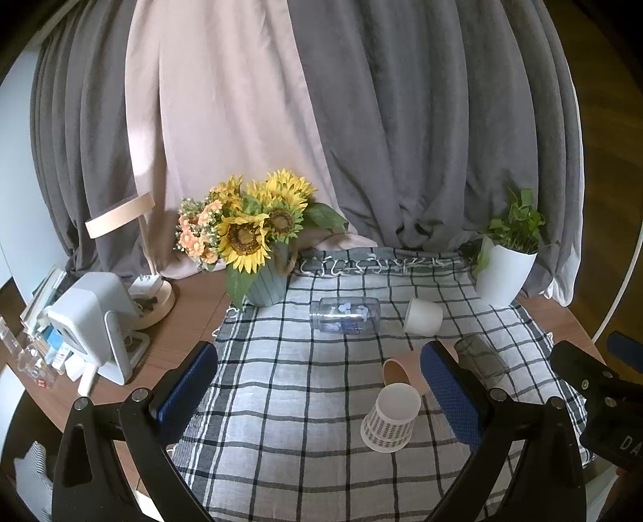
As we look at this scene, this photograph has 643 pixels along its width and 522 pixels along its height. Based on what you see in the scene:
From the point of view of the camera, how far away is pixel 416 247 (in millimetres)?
621

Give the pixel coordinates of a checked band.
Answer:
(390, 418)

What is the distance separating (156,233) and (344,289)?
1.832 feet

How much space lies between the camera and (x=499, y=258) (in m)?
0.406

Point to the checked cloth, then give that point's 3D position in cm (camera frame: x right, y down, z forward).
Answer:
[280, 402], at (-5.7, 19.5, 33.1)

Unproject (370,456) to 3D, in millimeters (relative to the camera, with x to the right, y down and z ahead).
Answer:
(68, 239, 251)

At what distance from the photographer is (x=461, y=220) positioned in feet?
1.703

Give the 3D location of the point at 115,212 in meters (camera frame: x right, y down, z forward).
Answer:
(-0.380, -0.113, 0.334)

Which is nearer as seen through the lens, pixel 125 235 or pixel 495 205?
pixel 495 205

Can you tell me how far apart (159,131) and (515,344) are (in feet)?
3.105

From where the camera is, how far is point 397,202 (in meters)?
0.543

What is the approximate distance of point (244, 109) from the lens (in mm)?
435

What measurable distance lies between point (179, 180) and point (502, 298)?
31.67 inches

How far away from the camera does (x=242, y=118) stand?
448 millimetres

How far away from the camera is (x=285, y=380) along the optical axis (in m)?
0.363

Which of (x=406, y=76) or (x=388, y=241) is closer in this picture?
(x=406, y=76)

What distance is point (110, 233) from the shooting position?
22.76 inches

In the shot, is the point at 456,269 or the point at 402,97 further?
the point at 456,269

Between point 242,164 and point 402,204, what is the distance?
384 mm
